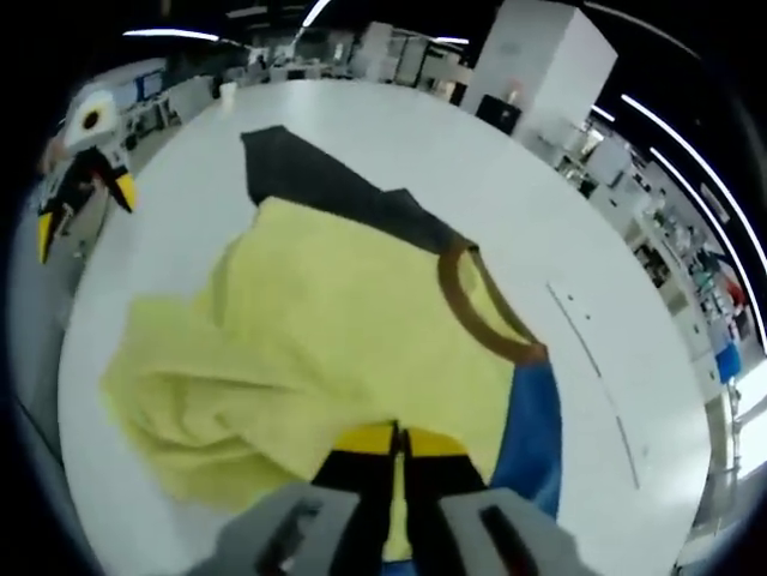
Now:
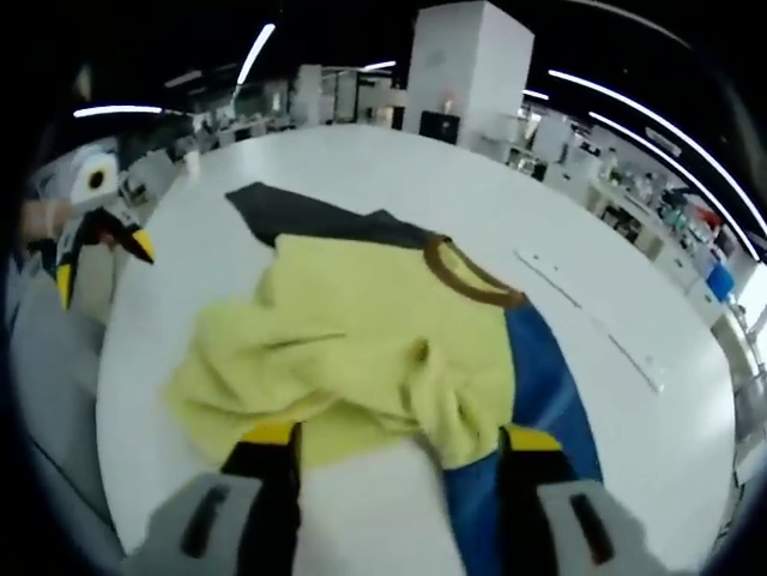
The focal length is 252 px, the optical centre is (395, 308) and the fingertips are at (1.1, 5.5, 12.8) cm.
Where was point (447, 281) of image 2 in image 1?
[456, 308]
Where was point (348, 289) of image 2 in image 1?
[326, 292]
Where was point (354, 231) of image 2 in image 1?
[362, 210]
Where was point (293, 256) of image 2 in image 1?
[274, 230]
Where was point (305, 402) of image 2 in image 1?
[234, 446]
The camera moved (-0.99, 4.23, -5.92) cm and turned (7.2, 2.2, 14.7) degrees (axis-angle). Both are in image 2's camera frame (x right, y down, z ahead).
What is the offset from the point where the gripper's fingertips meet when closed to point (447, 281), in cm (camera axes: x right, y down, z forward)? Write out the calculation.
Same point in image 1: (456, 308)
Lens distortion: small
Without the rotation = (456, 308) rotated by (-7.2, -2.2, -14.7) degrees = (448, 325)
Parallax in y = 325 - 281 = 44 px
Pixels from centre = 325 - 308 = 17 px
Depth = (focal length · move down - pixels from centre · move ahead) / parallax = (252 · 4.23 - 17 · (-5.92)) / 44 = (1065.96 - (-100.64)) / 44 = 1166.6 / 44 = 26.5 cm
Right of the camera = (x - centre x) · depth / focal length = (447 - 395) · 26.5 / 252 = 5.5 cm
Down from the camera = (y - centre y) · depth / focal length = (281 - 308) · 26.5 / 252 = -2.8 cm
Offset = (right, down, depth) - fingertips = (5.5, -2.8, 26.5) - (1.1, 5.5, 12.8) = (4.4, -8.3, 13.7) cm
Between the fingers? no
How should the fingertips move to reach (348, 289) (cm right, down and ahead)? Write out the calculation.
Same point in image 1: (326, 292)
Lens distortion: small
Without the rotation = (326, 292) rotated by (-7.2, -2.2, -14.7) degrees = (317, 343)
Parallax in y = 343 - 289 = 54 px
Pixels from centre = 343 - 308 = 35 px
Depth = (focal length · move down - pixels from centre · move ahead) / parallax = (252 · 4.23 - 35 · (-5.92)) / 54 = (1065.96 - (-207.2)) / 54 = 1273.16 / 54 = 23.6 cm
Right of the camera = (x - centre x) · depth / focal length = (348 - 395) · 23.6 / 252 = -4.4 cm
Down from the camera = (y - centre y) · depth / focal length = (289 - 308) · 23.6 / 252 = -1.8 cm
Offset = (right, down, depth) - fingertips = (-4.4, -1.8, 23.6) - (1.1, 5.5, 12.8) = (-5.5, -7.3, 10.8) cm
Between the fingers? no
